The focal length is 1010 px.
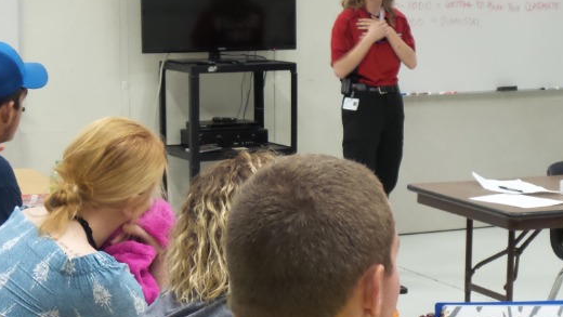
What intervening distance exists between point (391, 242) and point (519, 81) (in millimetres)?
6024

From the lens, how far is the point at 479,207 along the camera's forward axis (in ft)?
12.7

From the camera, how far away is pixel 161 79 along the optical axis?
5.95 meters

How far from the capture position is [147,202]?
219 cm

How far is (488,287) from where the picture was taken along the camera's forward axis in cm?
543

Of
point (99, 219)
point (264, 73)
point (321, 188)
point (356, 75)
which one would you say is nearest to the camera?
point (321, 188)

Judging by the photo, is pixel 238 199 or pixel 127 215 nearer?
pixel 238 199

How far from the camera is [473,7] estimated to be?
6.72 meters

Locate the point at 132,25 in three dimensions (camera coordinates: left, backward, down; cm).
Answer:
(87, -590, -78)

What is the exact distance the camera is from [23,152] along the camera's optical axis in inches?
226

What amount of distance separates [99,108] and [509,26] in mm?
2860

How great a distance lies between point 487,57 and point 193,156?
232 cm

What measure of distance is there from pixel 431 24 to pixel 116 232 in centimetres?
461

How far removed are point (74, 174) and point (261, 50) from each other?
13.3 feet

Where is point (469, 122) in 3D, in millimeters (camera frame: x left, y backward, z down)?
(-1286, -6925, -244)

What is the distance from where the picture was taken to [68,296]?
1965mm

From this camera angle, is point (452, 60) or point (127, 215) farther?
point (452, 60)

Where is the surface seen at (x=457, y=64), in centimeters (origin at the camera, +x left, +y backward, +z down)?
(-117, -675, -63)

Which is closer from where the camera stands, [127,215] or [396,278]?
[396,278]

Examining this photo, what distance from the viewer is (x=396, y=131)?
5323 millimetres

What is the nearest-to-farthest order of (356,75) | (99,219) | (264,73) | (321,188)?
(321,188), (99,219), (356,75), (264,73)

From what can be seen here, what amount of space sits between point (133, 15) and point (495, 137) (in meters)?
2.69

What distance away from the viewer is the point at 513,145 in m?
7.10
